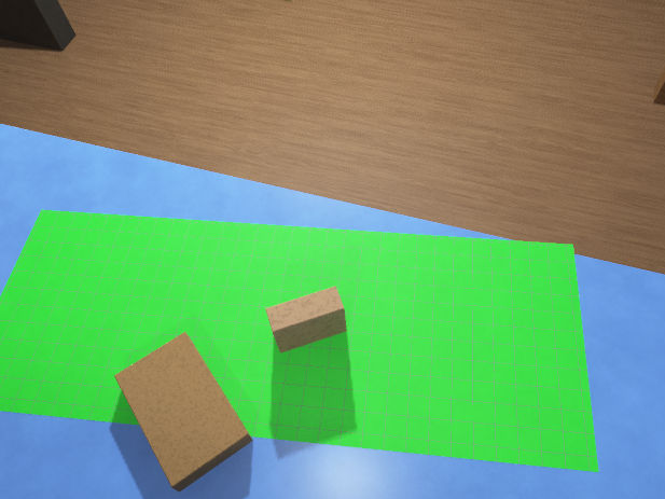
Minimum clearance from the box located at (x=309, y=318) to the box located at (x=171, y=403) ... 7 cm
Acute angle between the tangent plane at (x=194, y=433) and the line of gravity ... 90°
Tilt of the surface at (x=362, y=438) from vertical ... 90°
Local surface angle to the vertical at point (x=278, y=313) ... 90°
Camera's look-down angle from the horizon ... 58°
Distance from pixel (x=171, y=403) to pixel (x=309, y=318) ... 16 cm
